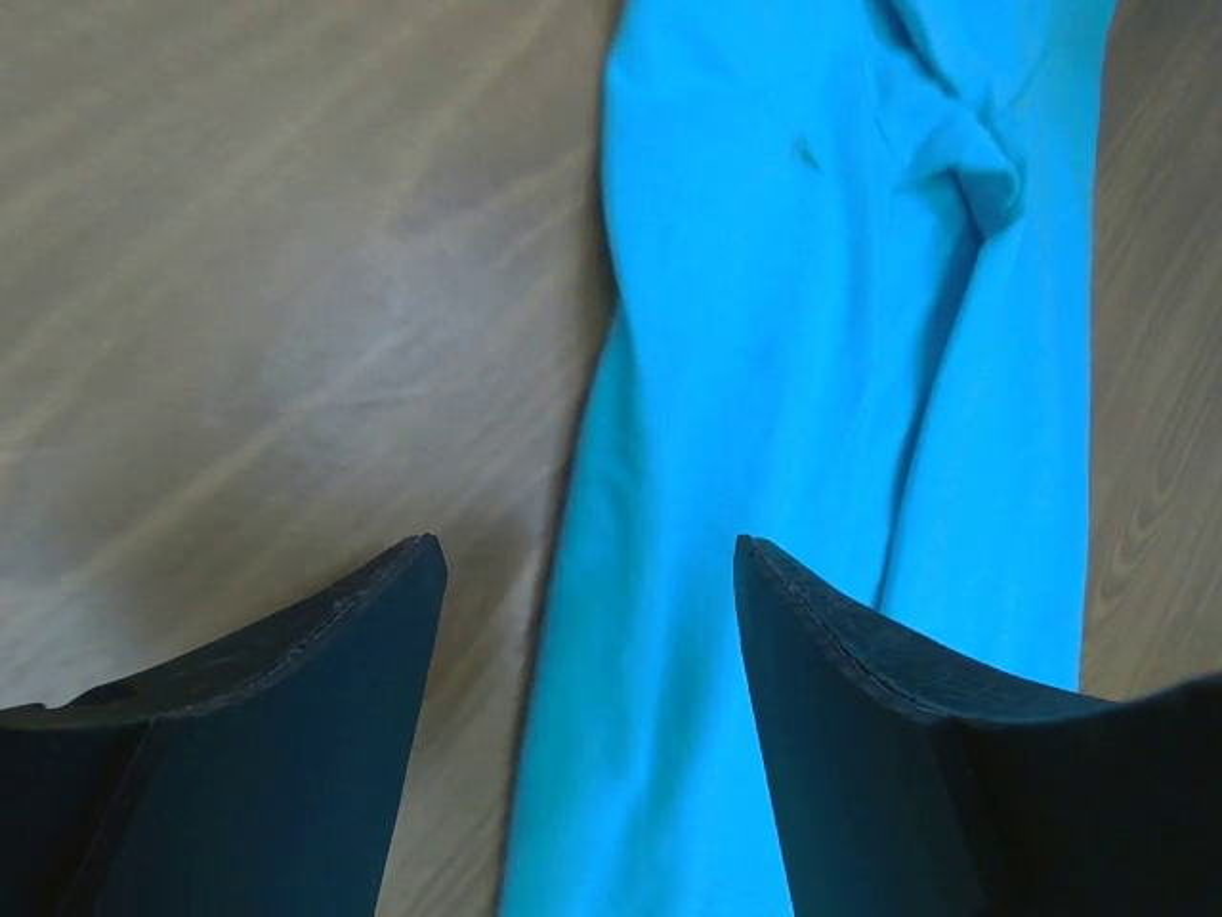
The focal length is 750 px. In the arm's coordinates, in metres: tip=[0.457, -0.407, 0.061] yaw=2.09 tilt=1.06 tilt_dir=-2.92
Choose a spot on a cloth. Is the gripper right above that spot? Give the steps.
Cloth: at (846, 367)
Spot straight below the gripper: (518, 549)
Offset right in the picture ≈ 0.101 m
Offset up in the picture ≈ 0.054 m
Picture right, in the arm's axes = (cos(yaw), sin(yaw)) = (cos(2.09), sin(2.09)) = (-0.496, 0.868)
Picture up, in the arm's axes = (-sin(yaw), cos(yaw)) = (-0.868, -0.496)
Move = offset right × picture right + offset up × picture up = 0.101 × (-0.496, 0.868) + 0.054 × (-0.868, -0.496) = (-0.097, 0.061) m
Goal = tip + move = (0.457, -0.407) + (-0.097, 0.061) = (0.360, -0.346) m
Distance to move = √((-0.097)² + 0.061²) = 0.115 m
Lined up (within 0.02 m)? 0.115 ≥ 0.02, so no
